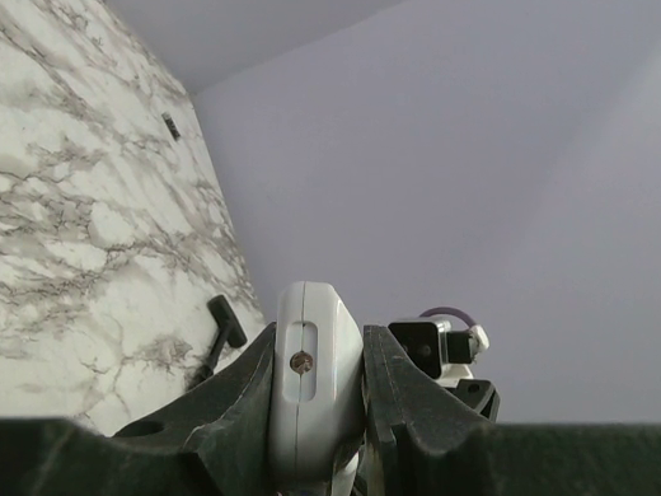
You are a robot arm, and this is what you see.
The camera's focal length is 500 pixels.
Depth of the spot at (334,373) from the viewer? (Unit: centimetres) Digits only. -> 11
Measure how far the spot at (628,227) and the spot at (70,341) are from each other. (Unit: centimetres) Digits only. -> 80
How far does the spot at (418,102) lie from the point of view of this shot? (Unit: centimetres) Digits only. -> 90
Depth check: which is nearer the camera, the spot at (70,341) or the spot at (463,281)? -> spot at (70,341)
What depth would a depth sensor at the camera report for the spot at (442,187)? (Unit: centimetres) Digits only. -> 86
i need the depth for the spot at (628,227)
(Unit: centimetres) Digits only. -> 79
From this vantage point, how far off is the spot at (446,169)? (Unit: centimetres) Digits only. -> 87
Give an estimate of the distance between the spot at (442,187) and the spot at (463,281). (Unit: centimetres) Digits only. -> 17
